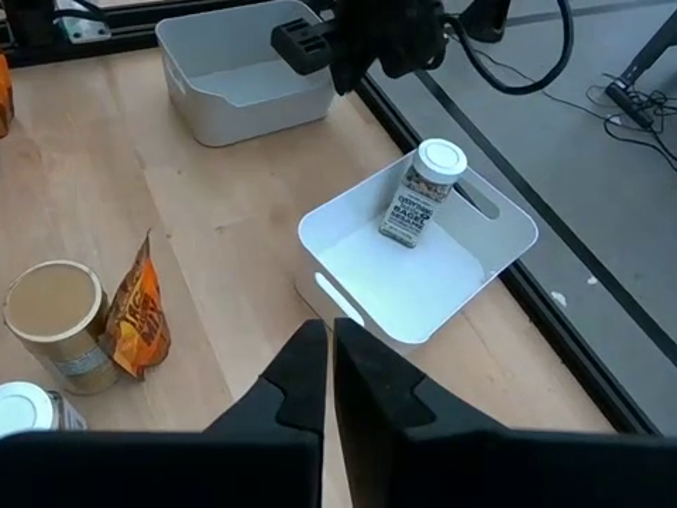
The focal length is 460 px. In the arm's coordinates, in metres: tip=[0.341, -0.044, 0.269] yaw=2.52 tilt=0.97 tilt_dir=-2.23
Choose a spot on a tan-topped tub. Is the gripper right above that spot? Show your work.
Tan-topped tub: pixel (55, 313)
Spot straight below the gripper: (272, 495)
Offset right in the image ≈ -0.141 m
Offset up in the image ≈ 0.084 m
Image right, in the arm's axes = (cos(yaw), sin(yaw)) = (cos(2.52), sin(2.52)) = (-0.813, 0.582)
Image up, in the arm's axes = (-sin(yaw), cos(yaw)) = (-0.582, -0.813)
Move = offset right × image right + offset up × image up = -0.141 × (-0.813, 0.582) + 0.084 × (-0.582, -0.813) = (0.066, -0.150) m
Goal = tip + move = (0.341, -0.044) + (0.066, -0.150) = (0.407, -0.194) m
Length of the move = √(0.066² + (-0.150)²) = 0.164 m
Lined up (within 0.02 m)? 0.164 ≥ 0.02, so no
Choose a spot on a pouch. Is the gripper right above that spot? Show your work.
Pouch: pixel (136, 313)
Spot straight below the gripper: (272, 495)
Offset right in the image ≈ -0.103 m
Offset up in the image ≈ 0.104 m
Image right, in the arm's axes = (cos(yaw), sin(yaw)) = (cos(2.52), sin(2.52)) = (-0.813, 0.582)
Image up, in the arm's axes = (-sin(yaw), cos(yaw)) = (-0.582, -0.813)
Move = offset right × image right + offset up × image up = -0.103 × (-0.813, 0.582) + 0.104 × (-0.582, -0.813) = (0.023, -0.144) m
Goal = tip + move = (0.341, -0.044) + (0.023, -0.144) = (0.364, -0.188) m
Length of the move = √(0.023² + (-0.144)²) = 0.146 m
Lined up (within 0.02 m)? 0.146 ≥ 0.02, so no
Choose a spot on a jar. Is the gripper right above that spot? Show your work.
Jar: pixel (9, 418)
Spot straight below the gripper: (272, 495)
Offset right in the image ≈ -0.150 m
Offset up in the image ≈ 0.020 m
Image right, in the arm's axes = (cos(yaw), sin(yaw)) = (cos(2.52), sin(2.52)) = (-0.813, 0.582)
Image up, in the arm's axes = (-sin(yaw), cos(yaw)) = (-0.582, -0.813)
Move = offset right × image right + offset up × image up = -0.150 × (-0.813, 0.582) + 0.020 × (-0.582, -0.813) = (0.110, -0.104) m
Goal = tip + move = (0.341, -0.044) + (0.110, -0.104) = (0.451, -0.148) m
Length of the move = √(0.110² + (-0.104)²) = 0.151 m
Lined up (within 0.02 m)? 0.151 ≥ 0.02, so no
